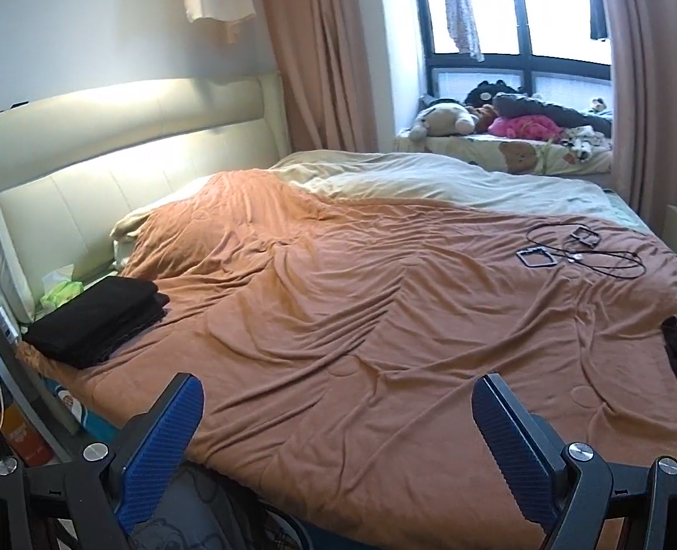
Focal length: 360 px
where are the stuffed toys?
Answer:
on the ledge by the window
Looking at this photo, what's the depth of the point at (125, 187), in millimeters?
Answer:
~1063mm
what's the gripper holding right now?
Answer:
Nothing, the jaws are apart and there's nothing between them.
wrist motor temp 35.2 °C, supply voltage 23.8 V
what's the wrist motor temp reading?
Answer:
35.2 °C
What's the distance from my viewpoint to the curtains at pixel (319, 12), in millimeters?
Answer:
~1604mm
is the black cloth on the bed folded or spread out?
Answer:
It's folded into a neat stack.
